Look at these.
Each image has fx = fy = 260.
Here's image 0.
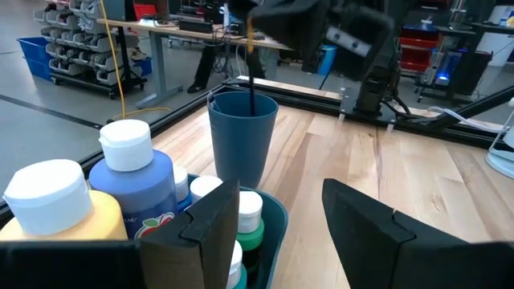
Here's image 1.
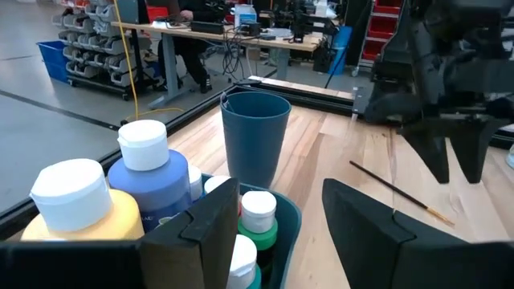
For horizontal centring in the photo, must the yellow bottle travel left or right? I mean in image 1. right
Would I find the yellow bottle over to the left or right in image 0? left
